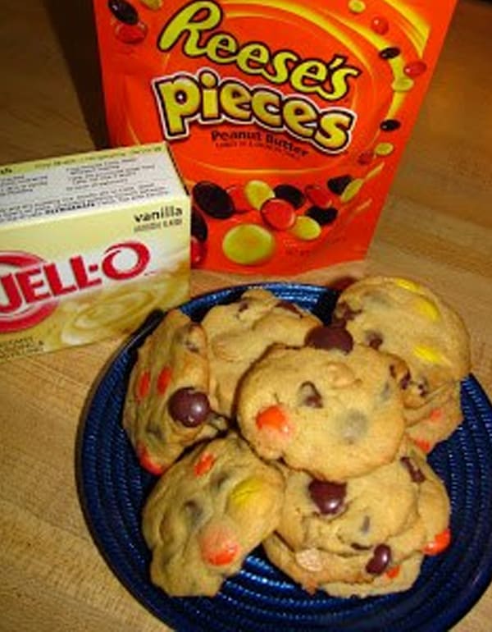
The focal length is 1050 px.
Measured along its longest side, the cookie with orange candy at (362,528) is about 66 mm.
A gripper closing on the orange candy piece in cookie at (219,546) needs an opening of about 13 mm.
Between the cookie with orange candy at (362,528) and the orange candy piece in cookie at (219,546), the distance is 50 mm.
The distance from the camera to the orange candy piece in cookie at (219,546) is 359 mm.
